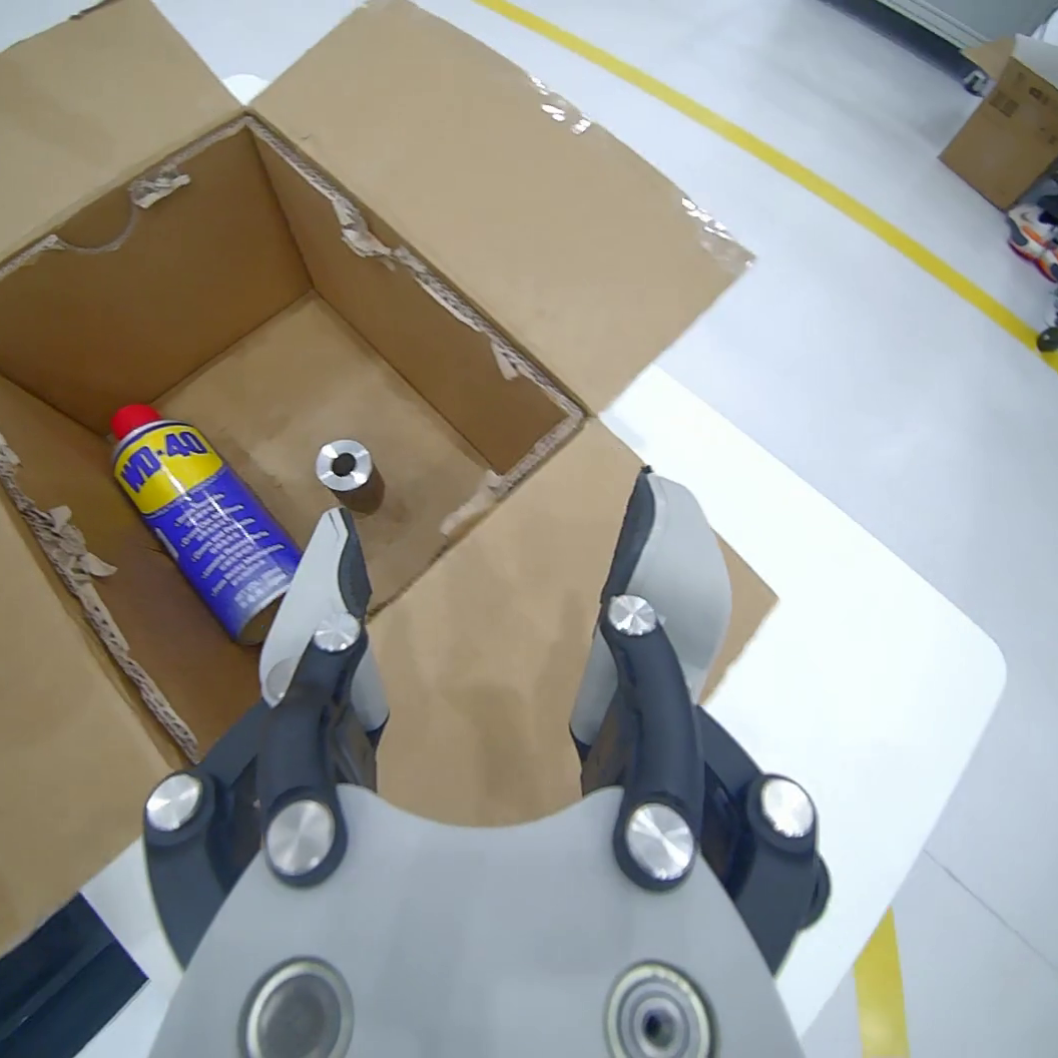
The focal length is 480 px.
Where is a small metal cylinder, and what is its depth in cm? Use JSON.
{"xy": [347, 472], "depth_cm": 34.7}
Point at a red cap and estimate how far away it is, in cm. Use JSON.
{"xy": [135, 421], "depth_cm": 33.6}
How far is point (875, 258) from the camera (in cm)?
134.1
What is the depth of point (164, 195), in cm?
28.5
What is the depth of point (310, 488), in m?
0.380
